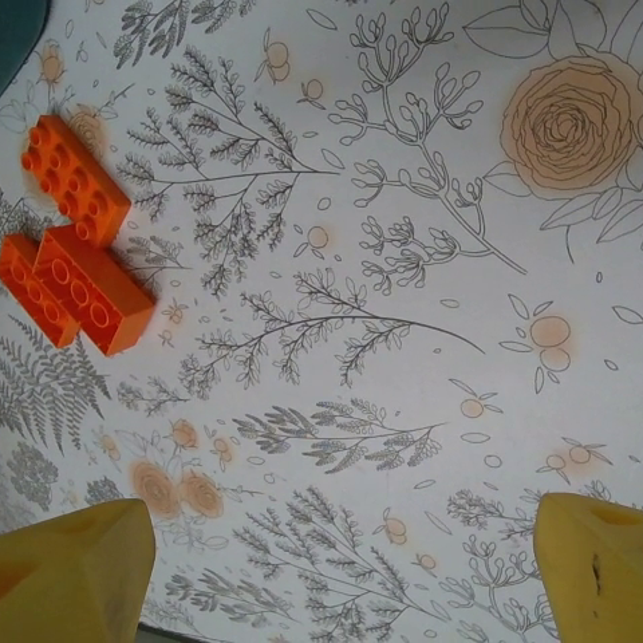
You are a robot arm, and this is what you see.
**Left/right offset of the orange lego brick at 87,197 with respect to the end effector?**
12.2 cm left

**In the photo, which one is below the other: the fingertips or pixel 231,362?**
the fingertips

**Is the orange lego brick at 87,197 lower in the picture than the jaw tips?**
no

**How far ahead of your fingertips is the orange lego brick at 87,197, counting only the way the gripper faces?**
18.8 cm

